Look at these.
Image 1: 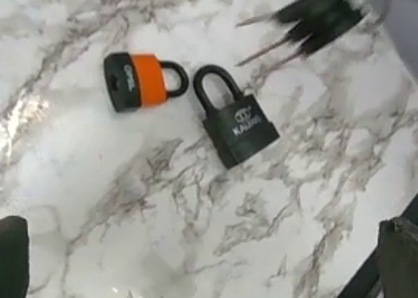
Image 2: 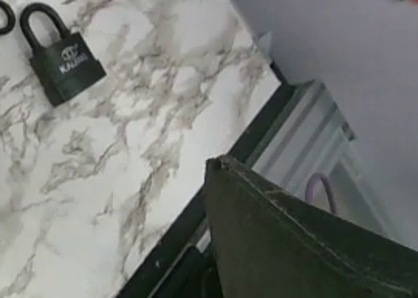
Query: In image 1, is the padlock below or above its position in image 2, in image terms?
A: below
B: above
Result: A
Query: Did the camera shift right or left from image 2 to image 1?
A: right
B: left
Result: B
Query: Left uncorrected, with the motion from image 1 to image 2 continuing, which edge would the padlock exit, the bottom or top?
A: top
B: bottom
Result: A
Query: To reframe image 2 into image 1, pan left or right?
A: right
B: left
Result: B
